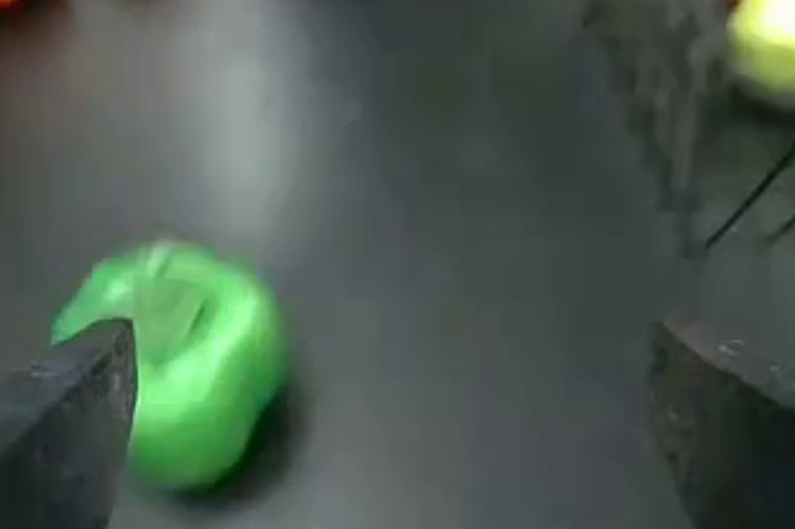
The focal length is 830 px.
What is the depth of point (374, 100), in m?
0.415
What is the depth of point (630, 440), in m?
0.302
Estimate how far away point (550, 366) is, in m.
0.322
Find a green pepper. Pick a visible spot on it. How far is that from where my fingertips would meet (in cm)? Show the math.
Where the fingertips would meet: pixel (414, 369), depth ~ 10.9 cm
Green pepper: pixel (192, 300), depth ~ 27.0 cm
Forward = object depth - fingertip depth = 27.0 - 10.9 = 16.1 cm
Right of the fingertips ~ -5.6 cm
Down from the fingertips ~ 0.5 cm
Straight-line distance = sqrt(forward**2 + right**2 + down**2) = sqrt(16.1**2 + (-5.6)**2 + 0.5**2) = 17.1 cm
